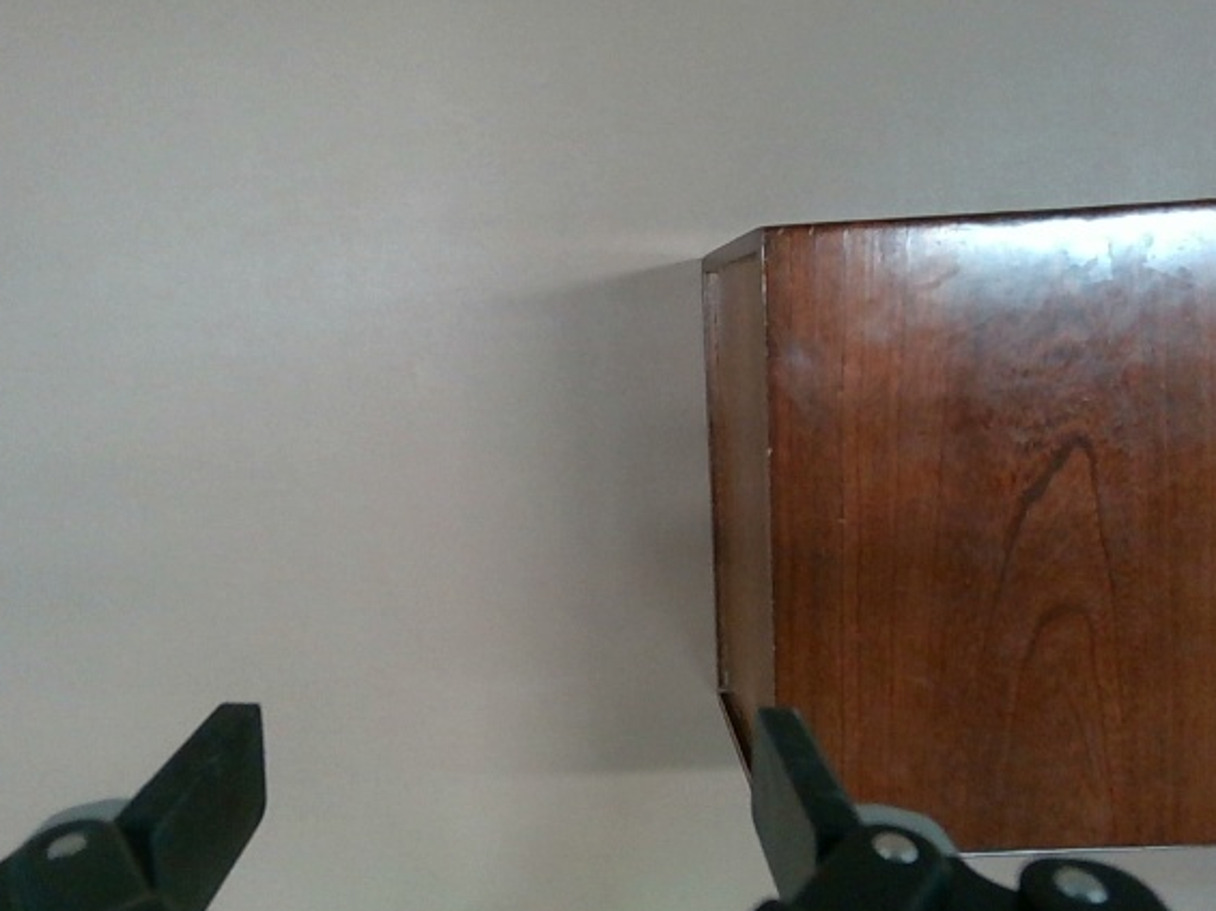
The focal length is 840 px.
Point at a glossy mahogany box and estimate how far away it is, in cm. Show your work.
Pixel: (976, 416)
Edge pixels: (971, 218), (989, 847)
Size in pixels = sqrt((989 - 971)**2 + (847 - 218)**2) = 629 px
Real size ~ 33.4 cm
Distance = focal length * real size / size in pixels = 840 * 33.4 / 629 = 44.6 cm
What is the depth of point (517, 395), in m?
0.63
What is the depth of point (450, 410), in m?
0.64
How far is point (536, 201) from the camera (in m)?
0.61
